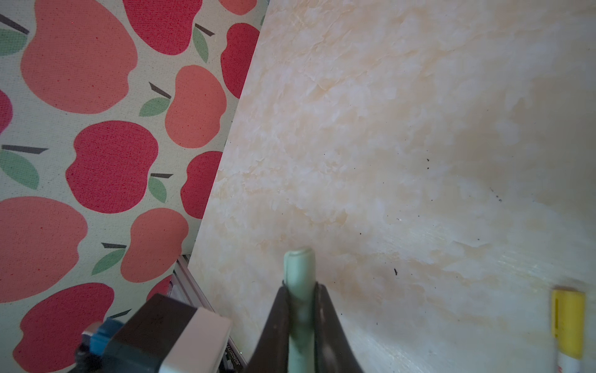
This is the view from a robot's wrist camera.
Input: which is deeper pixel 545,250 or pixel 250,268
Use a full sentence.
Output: Of pixel 545,250 and pixel 250,268, the one sitting further away is pixel 250,268.
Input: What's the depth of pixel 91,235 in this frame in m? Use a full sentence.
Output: The z-distance from the camera to pixel 91,235 is 0.433 m.
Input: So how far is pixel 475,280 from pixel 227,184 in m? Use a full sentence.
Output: As the crow flies, pixel 475,280 to pixel 227,184 is 0.450 m.
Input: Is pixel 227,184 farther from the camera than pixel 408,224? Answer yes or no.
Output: Yes
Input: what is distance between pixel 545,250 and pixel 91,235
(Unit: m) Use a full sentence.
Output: The straight-line distance between pixel 545,250 and pixel 91,235 is 0.690 m.
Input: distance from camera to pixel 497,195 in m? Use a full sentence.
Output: The range from the camera to pixel 497,195 is 0.191 m.
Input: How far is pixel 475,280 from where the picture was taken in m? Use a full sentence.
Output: The z-distance from the camera to pixel 475,280 is 0.189 m.
